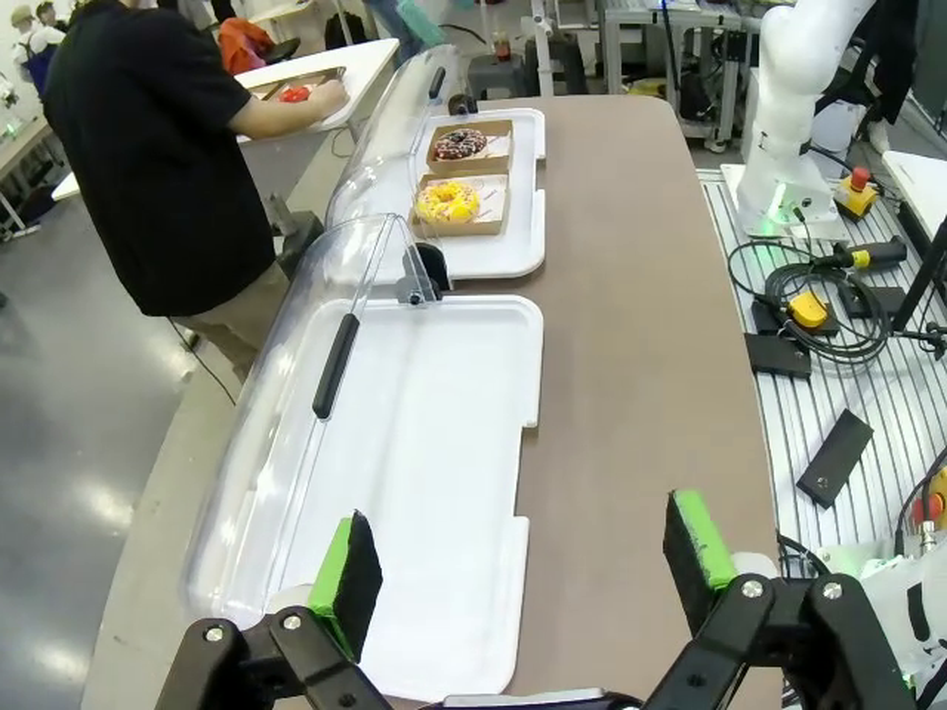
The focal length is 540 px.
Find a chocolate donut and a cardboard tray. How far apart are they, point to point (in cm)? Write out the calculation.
Chocolate donut: at (459, 144), depth ≈ 85.8 cm
Cardboard tray: at (497, 132), depth ≈ 92.0 cm
Gap across the image ≈ 8.6 cm
Depth gap = 92.0 - 85.8 = 6.2 cm
Total distance = √(gap across the image² + depth gap²) = √(8.6² + 6.2²) = 10.6 cm
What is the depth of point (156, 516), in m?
1.607
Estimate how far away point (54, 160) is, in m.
3.795
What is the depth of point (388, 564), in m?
0.490
